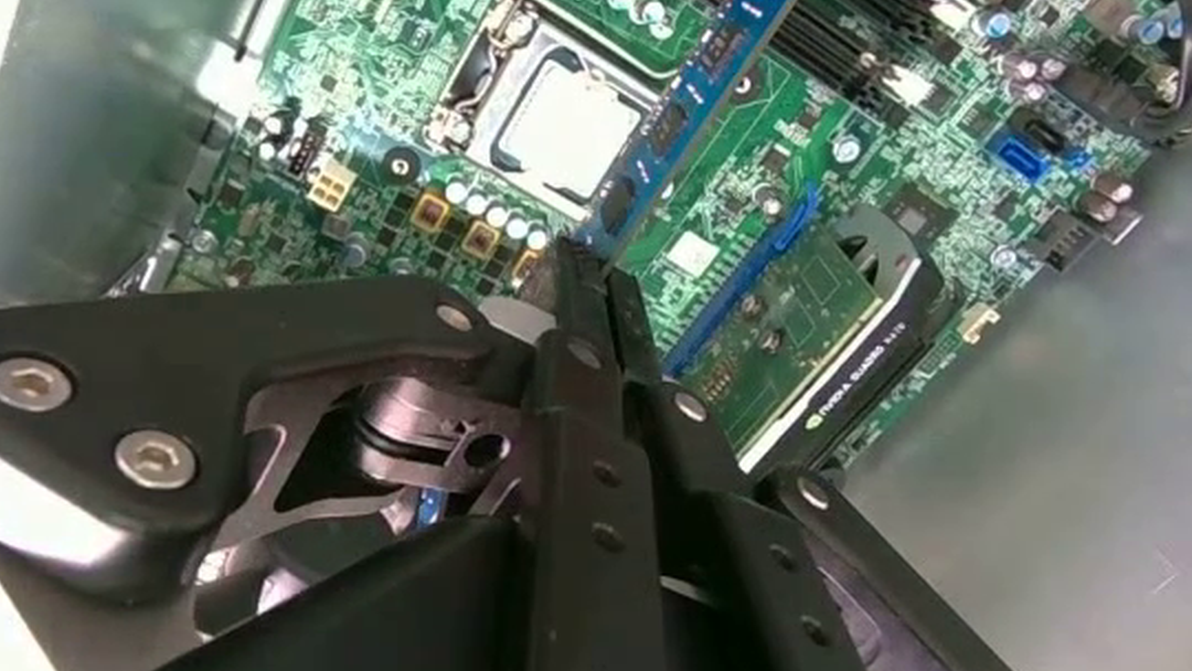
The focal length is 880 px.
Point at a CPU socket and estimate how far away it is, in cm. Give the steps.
Pixel: (544, 109)
Edge pixels: (502, 175), (586, 30)
Apparent span = √((586 − 502)² + (175 − 30)²) = 168 px
Real span ≈ 4.8 cm
Depth = focal length × real span / apparent span = 880 × 4.8 / 168 = 25.1 cm
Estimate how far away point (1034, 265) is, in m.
0.28
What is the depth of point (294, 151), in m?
0.27
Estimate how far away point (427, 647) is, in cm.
7.3
